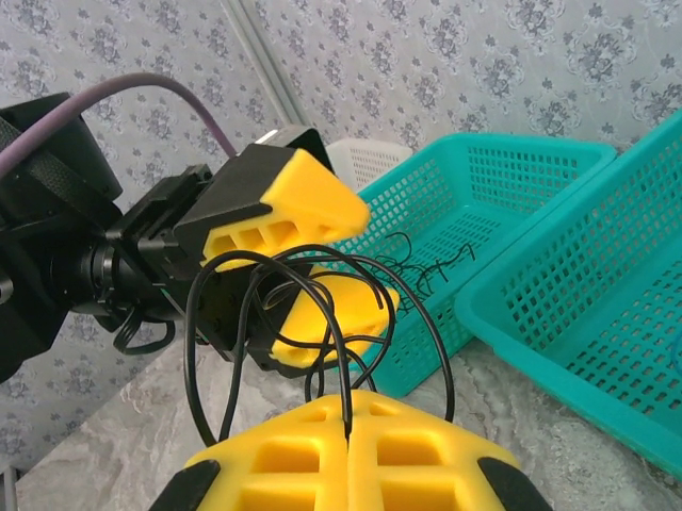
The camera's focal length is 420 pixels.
(1) Depth estimate for the point at (115, 117), please.
Solution: It's roughly 64.1 cm from the lens.
(2) Say the depth of the point at (521, 243).
Solution: Roughly 34.7 cm from the viewpoint.
(3) Which has the lower depth value, the point at (95, 401) or the point at (269, 292)?
Solution: That would be the point at (269, 292).
(4) Is the point at (212, 364) farther from the camera than the point at (564, 88)? True or false?
Solution: True
